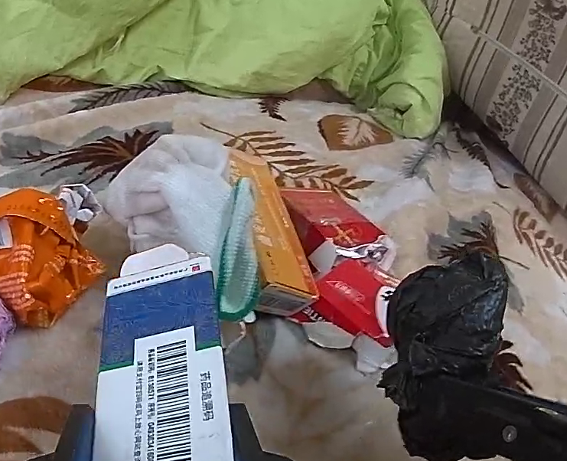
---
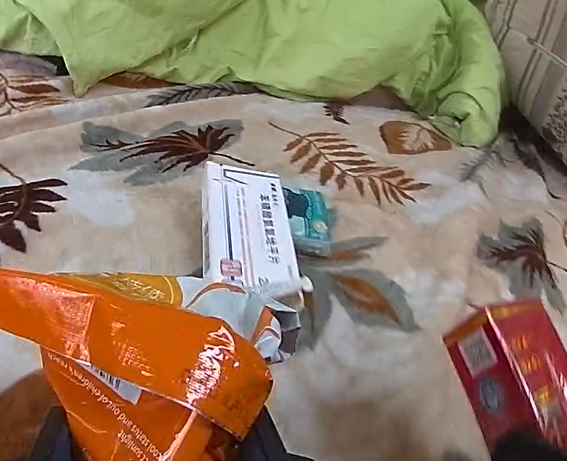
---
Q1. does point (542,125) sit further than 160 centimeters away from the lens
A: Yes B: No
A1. B

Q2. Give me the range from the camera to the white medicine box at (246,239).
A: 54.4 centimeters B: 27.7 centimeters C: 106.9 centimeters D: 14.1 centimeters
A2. B

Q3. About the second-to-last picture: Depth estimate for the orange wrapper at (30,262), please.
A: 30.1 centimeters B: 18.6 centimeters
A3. B

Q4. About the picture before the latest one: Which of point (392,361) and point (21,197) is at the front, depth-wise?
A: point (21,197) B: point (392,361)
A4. A

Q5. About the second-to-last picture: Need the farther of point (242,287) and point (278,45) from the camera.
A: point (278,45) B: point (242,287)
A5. A

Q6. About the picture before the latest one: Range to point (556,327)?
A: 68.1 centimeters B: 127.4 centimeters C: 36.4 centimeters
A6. C

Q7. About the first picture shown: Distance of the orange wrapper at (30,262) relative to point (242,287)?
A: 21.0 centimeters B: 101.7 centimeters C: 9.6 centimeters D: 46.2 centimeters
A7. C

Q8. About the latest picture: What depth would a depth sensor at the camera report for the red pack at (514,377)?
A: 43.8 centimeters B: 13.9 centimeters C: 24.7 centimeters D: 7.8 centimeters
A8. B

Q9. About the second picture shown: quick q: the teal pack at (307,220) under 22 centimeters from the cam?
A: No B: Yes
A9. A

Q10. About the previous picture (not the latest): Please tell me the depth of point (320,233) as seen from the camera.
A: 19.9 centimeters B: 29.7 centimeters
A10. B

